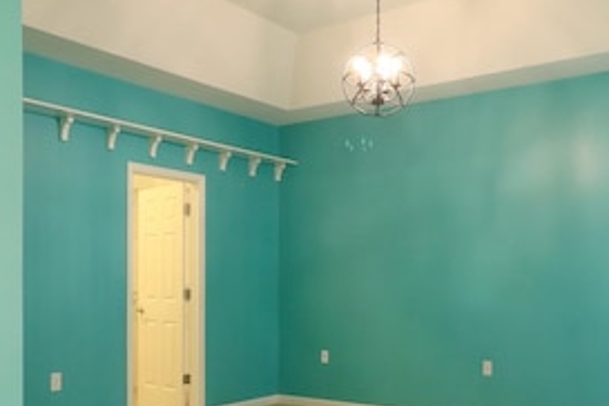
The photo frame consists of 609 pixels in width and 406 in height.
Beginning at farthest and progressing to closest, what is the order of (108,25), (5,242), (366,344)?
(366,344) > (108,25) > (5,242)

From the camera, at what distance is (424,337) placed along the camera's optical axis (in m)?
5.97

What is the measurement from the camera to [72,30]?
4.75m

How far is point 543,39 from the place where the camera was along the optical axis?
17.0 ft

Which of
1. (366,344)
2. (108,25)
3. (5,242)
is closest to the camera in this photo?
(5,242)

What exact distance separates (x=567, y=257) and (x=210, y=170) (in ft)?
10.1

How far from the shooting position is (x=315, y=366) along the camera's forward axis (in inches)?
261

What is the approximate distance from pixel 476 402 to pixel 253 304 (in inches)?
90.0

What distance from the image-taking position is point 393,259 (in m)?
6.24

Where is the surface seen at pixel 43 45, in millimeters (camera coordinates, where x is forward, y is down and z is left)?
(4912, -1030, 1747)

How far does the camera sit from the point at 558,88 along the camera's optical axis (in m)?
5.54

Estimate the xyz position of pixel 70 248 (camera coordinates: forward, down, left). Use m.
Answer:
(5.23, 0.35, 1.73)

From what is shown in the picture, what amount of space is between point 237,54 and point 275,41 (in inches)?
18.4

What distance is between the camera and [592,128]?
5.35 metres

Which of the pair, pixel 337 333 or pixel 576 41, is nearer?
pixel 576 41

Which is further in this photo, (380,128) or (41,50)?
(380,128)

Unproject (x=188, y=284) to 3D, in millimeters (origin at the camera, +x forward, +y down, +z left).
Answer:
(6203, 734, 1024)

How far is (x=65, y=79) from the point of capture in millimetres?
5278

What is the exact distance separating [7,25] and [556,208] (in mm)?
4120

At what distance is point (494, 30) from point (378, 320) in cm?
258

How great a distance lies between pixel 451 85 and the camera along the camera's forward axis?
575cm

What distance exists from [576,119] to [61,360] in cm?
423
